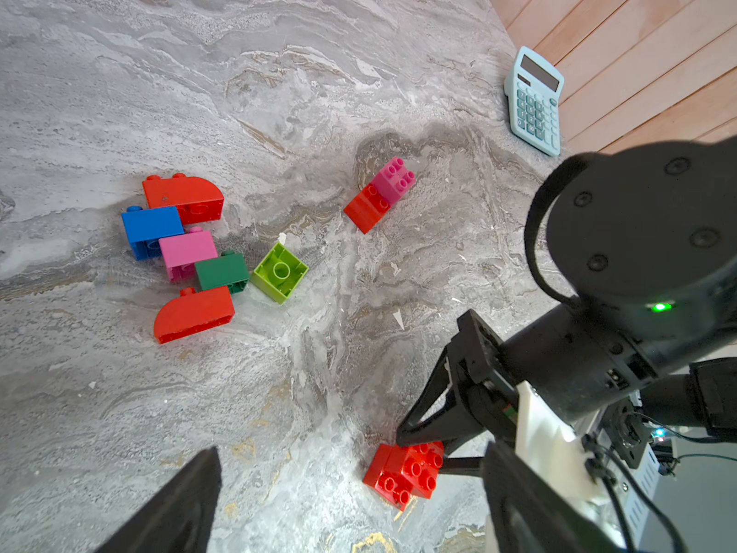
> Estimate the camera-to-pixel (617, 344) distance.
6.6 inches.
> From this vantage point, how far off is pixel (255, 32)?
12.6 inches.
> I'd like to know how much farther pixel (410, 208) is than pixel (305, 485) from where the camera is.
5.4 inches.
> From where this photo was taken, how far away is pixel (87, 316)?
7.3 inches.
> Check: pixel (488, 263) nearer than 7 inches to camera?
No.
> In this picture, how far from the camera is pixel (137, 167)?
8.9 inches.
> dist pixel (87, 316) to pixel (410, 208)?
11.7 inches.
